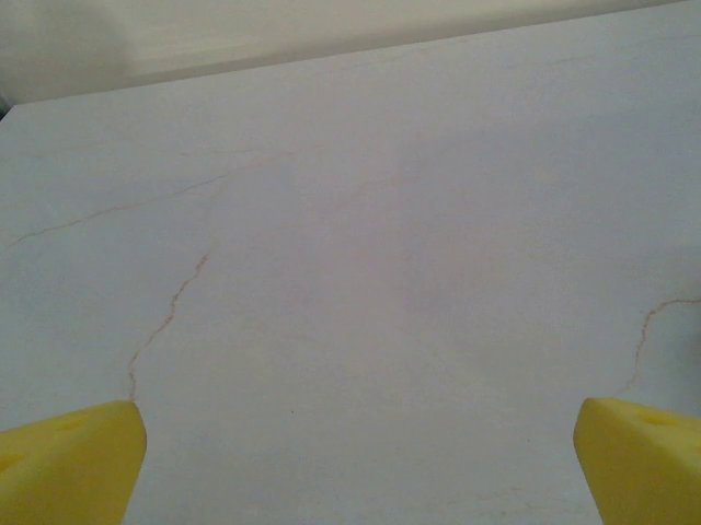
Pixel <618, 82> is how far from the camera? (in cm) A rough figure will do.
30 centimeters.
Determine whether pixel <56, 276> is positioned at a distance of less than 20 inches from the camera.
Yes.
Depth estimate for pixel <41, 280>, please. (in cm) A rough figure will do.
23 centimeters.
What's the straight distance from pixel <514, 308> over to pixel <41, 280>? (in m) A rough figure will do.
0.24 meters.
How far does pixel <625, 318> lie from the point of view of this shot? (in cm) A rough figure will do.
18 centimeters.
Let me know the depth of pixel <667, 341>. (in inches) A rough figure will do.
7 inches.
